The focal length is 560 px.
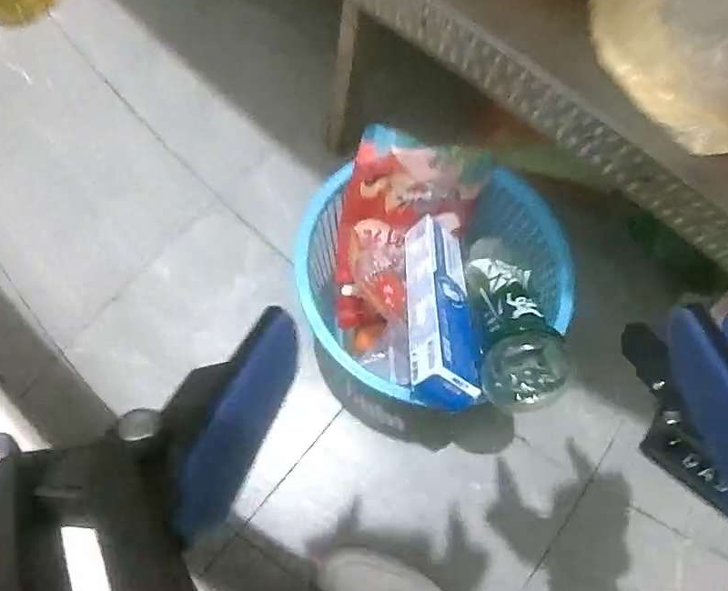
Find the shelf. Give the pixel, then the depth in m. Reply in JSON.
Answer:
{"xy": [484, 27], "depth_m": 0.402}

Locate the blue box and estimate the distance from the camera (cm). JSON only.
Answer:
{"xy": [434, 309], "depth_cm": 44.7}

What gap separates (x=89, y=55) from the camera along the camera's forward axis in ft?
2.592

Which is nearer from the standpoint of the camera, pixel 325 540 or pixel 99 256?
pixel 325 540

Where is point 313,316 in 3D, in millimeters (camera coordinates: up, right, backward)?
(-18, -42, -466)

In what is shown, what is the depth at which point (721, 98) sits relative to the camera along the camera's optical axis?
0.338 meters

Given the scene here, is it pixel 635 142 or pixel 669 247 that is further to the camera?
pixel 669 247

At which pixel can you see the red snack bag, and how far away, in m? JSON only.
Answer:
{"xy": [375, 245], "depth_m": 0.550}

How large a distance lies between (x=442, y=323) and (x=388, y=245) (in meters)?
0.140

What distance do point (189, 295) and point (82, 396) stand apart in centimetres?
19.5

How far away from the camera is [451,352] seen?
16.62 inches

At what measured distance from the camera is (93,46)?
0.797m

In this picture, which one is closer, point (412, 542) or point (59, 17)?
point (412, 542)

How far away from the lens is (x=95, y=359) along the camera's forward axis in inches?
25.41

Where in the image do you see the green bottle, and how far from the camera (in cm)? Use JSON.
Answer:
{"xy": [516, 327], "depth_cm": 40.7}

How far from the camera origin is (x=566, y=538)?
617 millimetres

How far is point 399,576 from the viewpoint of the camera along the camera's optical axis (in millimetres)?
547

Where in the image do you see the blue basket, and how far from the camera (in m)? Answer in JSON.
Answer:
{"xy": [325, 245], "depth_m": 0.534}

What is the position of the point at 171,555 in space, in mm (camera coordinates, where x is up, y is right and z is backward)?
(-40, -31, -75)

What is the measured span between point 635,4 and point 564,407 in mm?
493

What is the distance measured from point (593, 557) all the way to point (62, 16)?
1165mm

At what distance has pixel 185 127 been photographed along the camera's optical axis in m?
0.765
